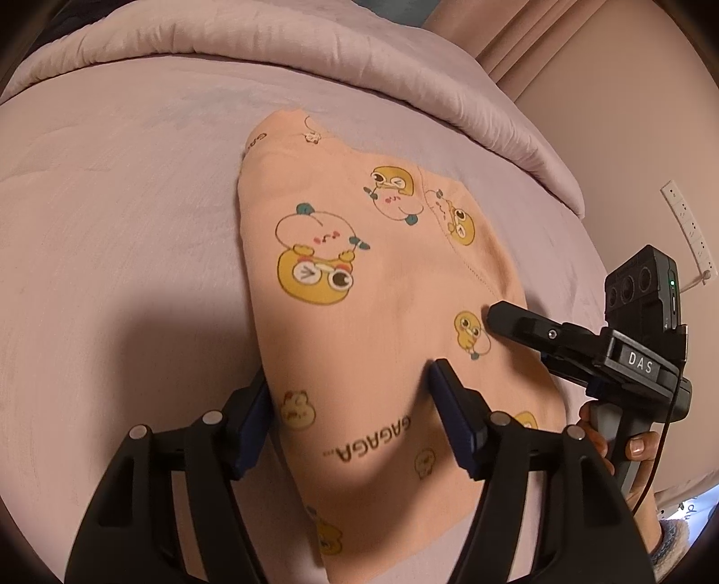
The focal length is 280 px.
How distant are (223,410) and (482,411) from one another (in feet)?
0.277

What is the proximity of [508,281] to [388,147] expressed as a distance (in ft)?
0.493

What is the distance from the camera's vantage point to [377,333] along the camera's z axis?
0.107 meters

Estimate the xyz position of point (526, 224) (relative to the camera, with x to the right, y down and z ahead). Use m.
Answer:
(0.210, -0.087, 0.296)

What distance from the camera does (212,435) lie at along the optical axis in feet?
0.205

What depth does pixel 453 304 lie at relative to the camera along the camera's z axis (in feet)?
0.463

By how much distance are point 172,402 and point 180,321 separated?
32mm

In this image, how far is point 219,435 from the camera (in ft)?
0.212

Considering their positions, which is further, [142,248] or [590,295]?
[590,295]

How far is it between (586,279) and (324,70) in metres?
0.490

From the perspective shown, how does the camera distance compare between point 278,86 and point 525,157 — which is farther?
point 525,157

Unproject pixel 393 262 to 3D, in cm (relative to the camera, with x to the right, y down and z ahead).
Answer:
(1.6, -1.4, 13.0)

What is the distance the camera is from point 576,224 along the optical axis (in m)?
0.486

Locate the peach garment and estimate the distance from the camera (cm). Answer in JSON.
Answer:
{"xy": [360, 288], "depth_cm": 11.2}

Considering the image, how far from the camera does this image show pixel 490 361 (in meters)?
0.140

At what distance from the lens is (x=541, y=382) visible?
5.92 inches

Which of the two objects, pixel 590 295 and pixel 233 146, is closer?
pixel 233 146

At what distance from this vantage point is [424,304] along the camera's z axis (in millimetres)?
128

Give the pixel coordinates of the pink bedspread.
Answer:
(112, 202)
